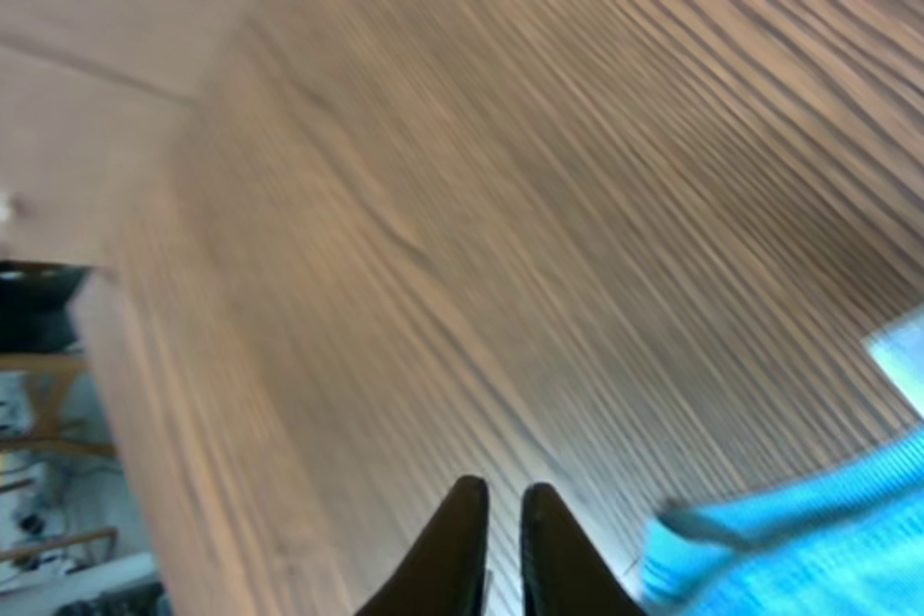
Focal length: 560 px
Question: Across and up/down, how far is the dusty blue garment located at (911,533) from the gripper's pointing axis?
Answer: The gripper should go 11 cm right and 5 cm down.

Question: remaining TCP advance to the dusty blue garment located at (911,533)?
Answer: About 4 cm, forward only.

